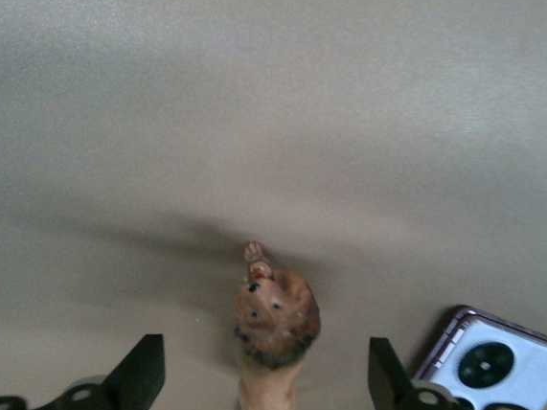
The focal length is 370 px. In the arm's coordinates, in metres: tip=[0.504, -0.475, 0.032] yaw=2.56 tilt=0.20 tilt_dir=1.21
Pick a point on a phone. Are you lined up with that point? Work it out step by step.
Phone: pixel (490, 360)
Going straight down, the gripper lands at: (267, 361)
Error right in the picture: about 0.120 m
Error up in the picture: about -0.025 m
Picture right, in the arm's axes = (cos(yaw), sin(yaw)) = (cos(2.56), sin(2.56)) = (-0.836, 0.549)
Picture up, in the arm's axes = (-sin(yaw), cos(yaw)) = (-0.549, -0.836)
Move = error right * picture right + error up * picture up = 0.120 * (-0.836, 0.549) + (-0.025) * (-0.549, -0.836) = (-0.087, 0.087) m
Target = tip + move = (0.504, -0.475) + (-0.087, 0.087) = (0.417, -0.388) m
Length of the move = sqrt((-0.087)^2 + 0.087^2) = 0.123 m
Lined up (within 0.02 m)? 0.123 >= 0.02, so no
